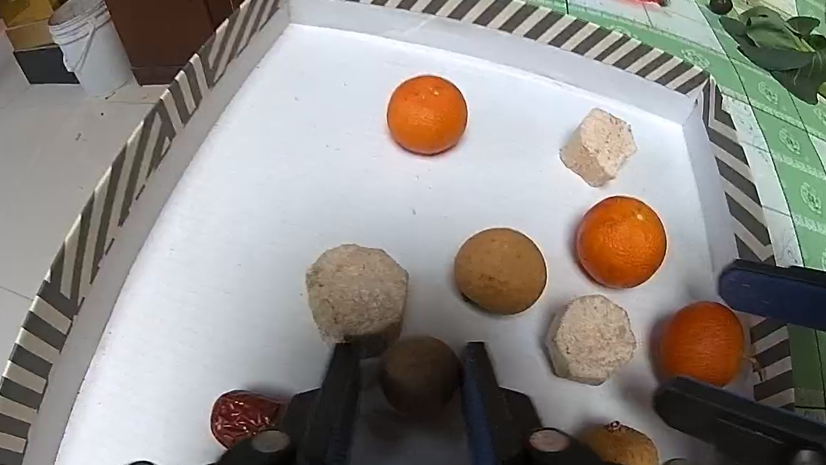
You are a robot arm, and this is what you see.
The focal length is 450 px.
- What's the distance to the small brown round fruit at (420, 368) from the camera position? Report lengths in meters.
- 0.108 m
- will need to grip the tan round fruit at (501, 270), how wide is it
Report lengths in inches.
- 1.1 in
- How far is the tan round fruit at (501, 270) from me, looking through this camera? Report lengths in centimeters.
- 12.6 cm
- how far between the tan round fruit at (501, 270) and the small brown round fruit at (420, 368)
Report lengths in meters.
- 0.037 m
